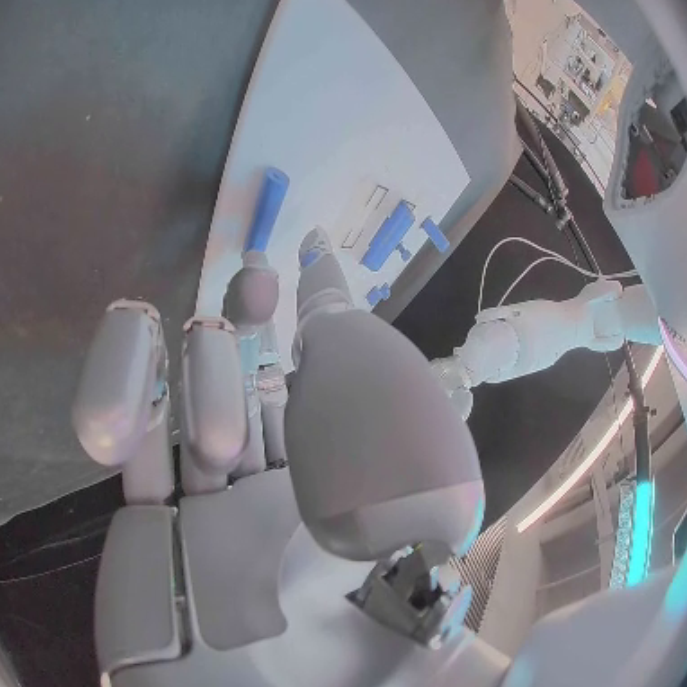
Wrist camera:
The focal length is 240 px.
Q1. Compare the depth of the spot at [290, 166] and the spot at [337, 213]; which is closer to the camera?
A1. Going with the spot at [290, 166].

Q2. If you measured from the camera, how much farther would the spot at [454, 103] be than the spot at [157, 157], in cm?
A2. That's about 10.5 centimeters.

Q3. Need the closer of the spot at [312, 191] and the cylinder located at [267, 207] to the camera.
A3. Pretty sure it's the cylinder located at [267, 207].

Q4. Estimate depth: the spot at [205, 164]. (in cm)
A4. It's 8.8 centimeters away.

